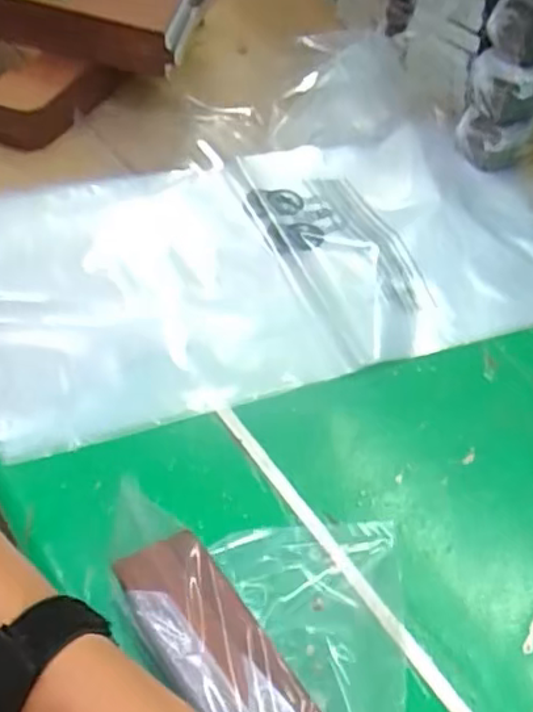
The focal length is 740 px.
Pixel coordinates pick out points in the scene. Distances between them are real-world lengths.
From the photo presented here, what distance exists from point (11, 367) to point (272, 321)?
7.52 inches

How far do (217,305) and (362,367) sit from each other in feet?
0.40

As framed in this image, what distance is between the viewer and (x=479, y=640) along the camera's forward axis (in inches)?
16.63

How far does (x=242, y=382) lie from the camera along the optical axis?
0.53 meters

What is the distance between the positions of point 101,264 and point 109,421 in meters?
0.14

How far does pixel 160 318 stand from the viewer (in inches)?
21.74

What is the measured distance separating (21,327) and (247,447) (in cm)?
18.4

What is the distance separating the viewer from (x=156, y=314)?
1.815ft

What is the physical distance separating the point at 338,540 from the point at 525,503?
13.0 cm

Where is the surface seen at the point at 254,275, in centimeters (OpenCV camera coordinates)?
(-1.0, -6.4, 59.9)

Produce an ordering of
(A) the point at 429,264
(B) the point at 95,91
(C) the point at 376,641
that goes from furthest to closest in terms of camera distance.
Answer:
1. (B) the point at 95,91
2. (A) the point at 429,264
3. (C) the point at 376,641

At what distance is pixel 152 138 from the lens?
0.74 m

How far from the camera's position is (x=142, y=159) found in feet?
2.47

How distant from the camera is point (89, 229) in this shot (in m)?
0.60

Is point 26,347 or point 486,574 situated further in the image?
point 26,347

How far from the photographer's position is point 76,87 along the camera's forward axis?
712mm

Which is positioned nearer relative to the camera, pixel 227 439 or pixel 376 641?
pixel 376 641

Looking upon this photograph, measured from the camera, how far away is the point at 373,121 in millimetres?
708

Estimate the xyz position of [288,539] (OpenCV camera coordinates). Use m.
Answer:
(0.013, 0.111, 0.448)

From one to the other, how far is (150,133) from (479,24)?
32.1 cm

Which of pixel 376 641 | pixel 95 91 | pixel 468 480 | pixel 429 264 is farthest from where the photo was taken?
pixel 95 91

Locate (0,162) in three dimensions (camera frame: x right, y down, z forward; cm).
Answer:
(-23.1, -16.8, 65.6)

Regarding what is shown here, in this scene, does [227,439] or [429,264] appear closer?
[227,439]
